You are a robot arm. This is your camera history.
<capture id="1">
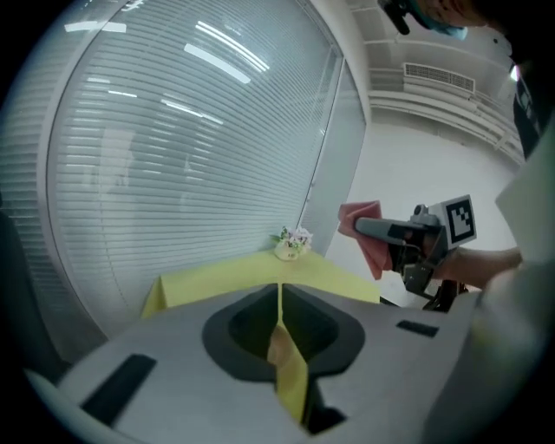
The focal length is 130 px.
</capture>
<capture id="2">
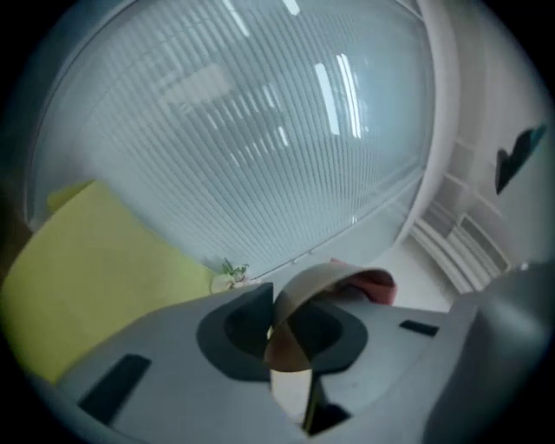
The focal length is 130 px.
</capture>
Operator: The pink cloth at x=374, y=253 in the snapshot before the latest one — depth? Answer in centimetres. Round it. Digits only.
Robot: 17
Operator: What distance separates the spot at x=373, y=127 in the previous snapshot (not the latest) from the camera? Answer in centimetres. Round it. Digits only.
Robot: 130
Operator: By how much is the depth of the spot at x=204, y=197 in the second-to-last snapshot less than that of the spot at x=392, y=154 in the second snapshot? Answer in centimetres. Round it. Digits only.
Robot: 10
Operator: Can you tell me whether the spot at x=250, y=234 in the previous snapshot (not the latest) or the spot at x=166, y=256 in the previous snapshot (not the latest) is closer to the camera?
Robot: spot at x=166, y=256 in the previous snapshot (not the latest)
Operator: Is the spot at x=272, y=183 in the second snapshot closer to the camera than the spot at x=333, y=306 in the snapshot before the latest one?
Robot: no
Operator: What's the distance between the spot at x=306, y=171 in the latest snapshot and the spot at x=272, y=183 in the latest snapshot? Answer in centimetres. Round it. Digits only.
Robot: 12
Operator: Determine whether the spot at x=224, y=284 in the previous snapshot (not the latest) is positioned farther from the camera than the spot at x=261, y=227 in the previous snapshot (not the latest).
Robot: no
